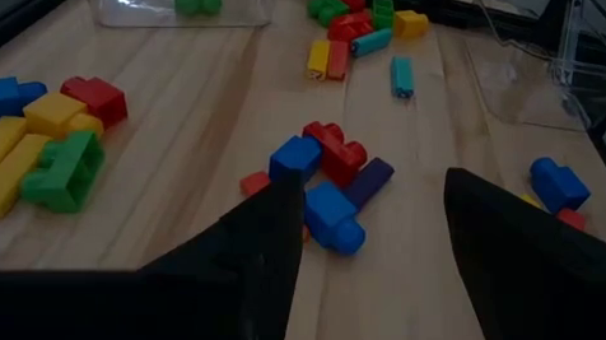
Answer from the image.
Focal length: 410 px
If the photo were cut along a vertical line running between the purple bar seen at 372,178 and the red block seen at 94,92, which piece would hold the red block seen at 94,92, the left or right one?
Left
If a cover slid in from the right edge of the image, would the blue brick seen at 335,229 be hidden after or before the red block seen at 94,92?
Before
Sweeping upward from the bottom border of the picture, would the red block seen at 94,92 be reached after the blue brick seen at 335,229?
Yes
